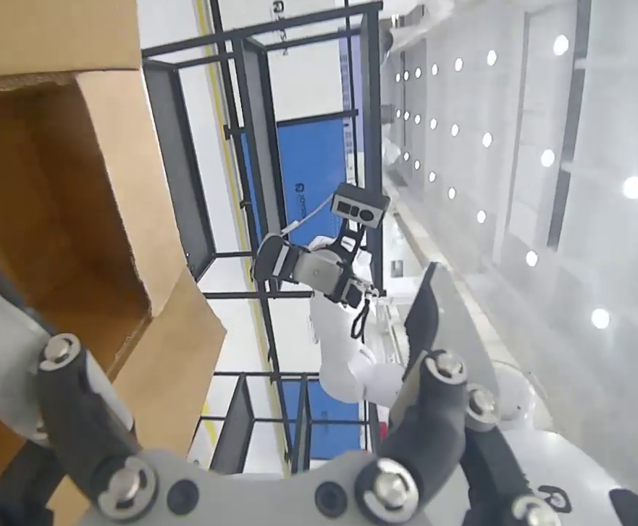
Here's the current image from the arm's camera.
What's the camera's distance to the surface at (43,1)?
a) 36 centimetres
b) 17 centimetres
Answer: b
Which one is more distant from the lens: the surface at (405,443) or the surface at (311,70)?
a) the surface at (311,70)
b) the surface at (405,443)
Answer: a
Tell me the distance from the viewpoint to the surface at (613,76).
a) 341 centimetres
b) 2264 centimetres
c) 1204 centimetres
d) 640 centimetres
Answer: a
What's the z-distance of the surface at (332,100) from the camera?
a) 605 centimetres
b) 286 centimetres
Answer: b
Estimate the camera's range to the surface at (78,202).
a) 36 centimetres
b) 64 centimetres
c) 114 centimetres
Answer: a
Compute the norm of the vector from the surface at (78,202) to the surface at (332,100).
a) 283 centimetres
b) 184 centimetres
Answer: a
